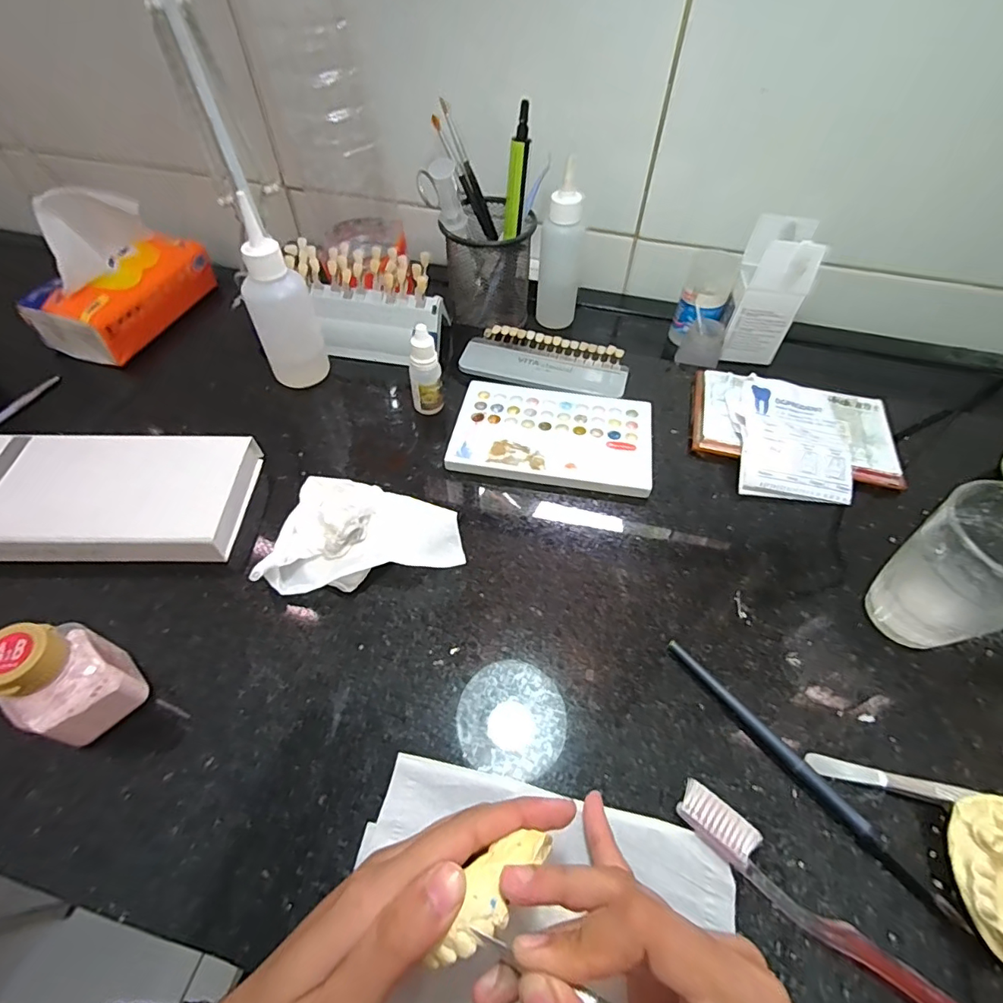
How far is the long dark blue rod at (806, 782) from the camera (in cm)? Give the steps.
Opposite edges: (669, 641), (966, 931)
True size ≈ 21.8 cm
Apparent size = √((966 - 669)² + (931 - 641)²) = 415 px
Focal length ≈ 510 px
Distance from the camera = focal length × true size / apparent size = 510 × 21.8 / 415 = 26.8 cm
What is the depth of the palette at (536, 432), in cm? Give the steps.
Opposite edges: (453, 427), (651, 452)
True size ≈ 15.8 cm
Apparent size = √((651 - 453)² + (452 - 427)²) = 200 px
Distance from the camera = focal length × true size / apparent size = 510 × 15.8 / 200 = 40.3 cm
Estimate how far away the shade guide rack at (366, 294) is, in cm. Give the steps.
Opposite edges: (284, 246), (440, 346)
True size ≈ 16.3 cm
Apparent size = √((440 - 284)² + (346 - 246)²) = 185 px
Distance from the camera = focal length × true size / apparent size = 510 × 16.3 / 185 = 44.9 cm
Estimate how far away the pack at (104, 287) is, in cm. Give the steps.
Opposite edges: (28, 294), (210, 293)
True size ≈ 19.9 cm
Apparent size = √((210 - 28)² + (294 - 293)²) = 182 px
Distance from the camera = focal length × true size / apparent size = 510 × 19.9 / 182 = 55.8 cm
